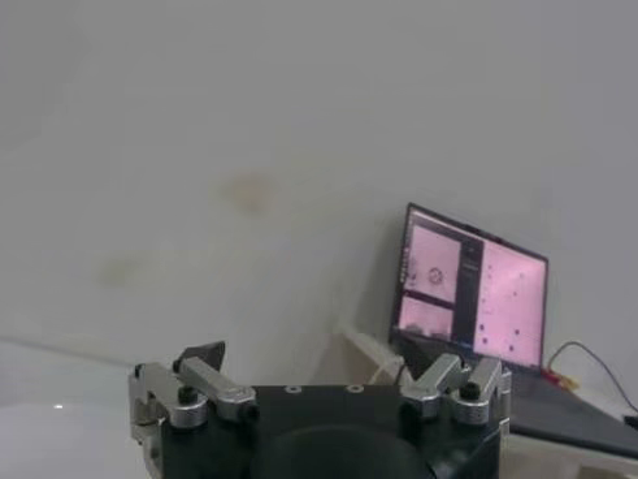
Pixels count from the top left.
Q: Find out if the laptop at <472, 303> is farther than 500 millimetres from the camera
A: yes
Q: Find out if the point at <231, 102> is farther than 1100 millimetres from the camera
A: no
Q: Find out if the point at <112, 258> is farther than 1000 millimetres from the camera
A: no
